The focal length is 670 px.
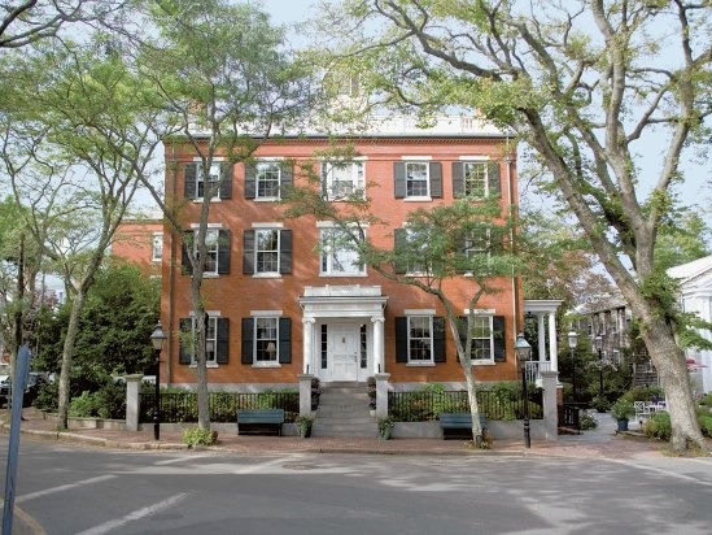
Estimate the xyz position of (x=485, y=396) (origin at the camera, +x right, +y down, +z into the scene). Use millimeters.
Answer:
(4162, 4141, 21569)

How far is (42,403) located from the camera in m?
28.0

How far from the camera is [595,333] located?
48.3 metres

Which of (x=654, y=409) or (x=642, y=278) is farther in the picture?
(x=654, y=409)

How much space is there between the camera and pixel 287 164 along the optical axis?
64.0ft

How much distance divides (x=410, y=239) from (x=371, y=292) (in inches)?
234

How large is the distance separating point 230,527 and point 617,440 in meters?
15.1

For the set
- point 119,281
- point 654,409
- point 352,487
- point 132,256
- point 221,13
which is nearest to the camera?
point 352,487

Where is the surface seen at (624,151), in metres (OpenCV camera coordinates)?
(7.71, -3.33, 19.21)

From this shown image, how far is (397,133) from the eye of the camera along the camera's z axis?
26985 mm

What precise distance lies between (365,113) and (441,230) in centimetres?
391

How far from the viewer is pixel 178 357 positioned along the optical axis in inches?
1039

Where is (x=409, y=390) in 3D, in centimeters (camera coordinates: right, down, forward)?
(203, 467, 2566)

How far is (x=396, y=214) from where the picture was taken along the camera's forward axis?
26.8 meters

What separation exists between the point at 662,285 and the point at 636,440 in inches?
215

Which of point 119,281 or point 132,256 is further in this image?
point 132,256

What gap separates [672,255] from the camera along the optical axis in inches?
1739

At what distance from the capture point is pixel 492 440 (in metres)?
18.5

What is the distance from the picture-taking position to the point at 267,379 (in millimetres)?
26176

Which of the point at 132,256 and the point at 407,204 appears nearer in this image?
the point at 407,204

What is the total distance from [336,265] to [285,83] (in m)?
9.78

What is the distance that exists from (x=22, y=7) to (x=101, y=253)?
13.4 metres

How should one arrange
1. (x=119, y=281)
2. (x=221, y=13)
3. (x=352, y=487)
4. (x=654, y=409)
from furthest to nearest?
(x=119, y=281) > (x=654, y=409) > (x=221, y=13) > (x=352, y=487)
